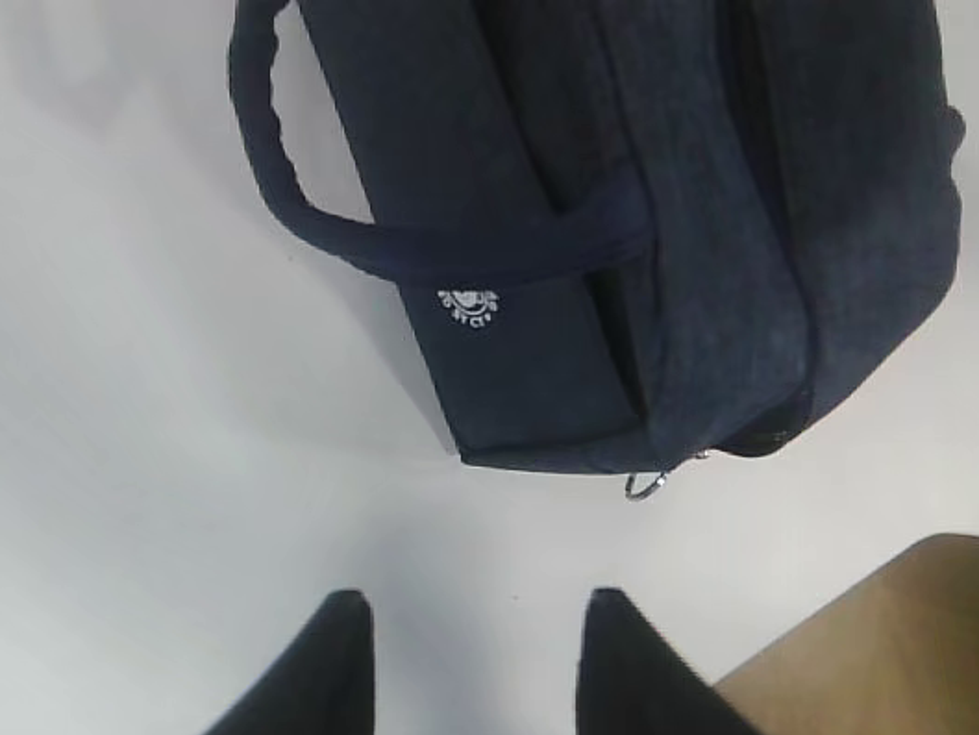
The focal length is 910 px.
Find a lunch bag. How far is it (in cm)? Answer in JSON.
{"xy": [669, 221], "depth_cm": 26.2}
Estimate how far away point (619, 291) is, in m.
0.279
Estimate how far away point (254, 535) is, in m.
0.407
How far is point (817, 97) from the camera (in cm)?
27.5
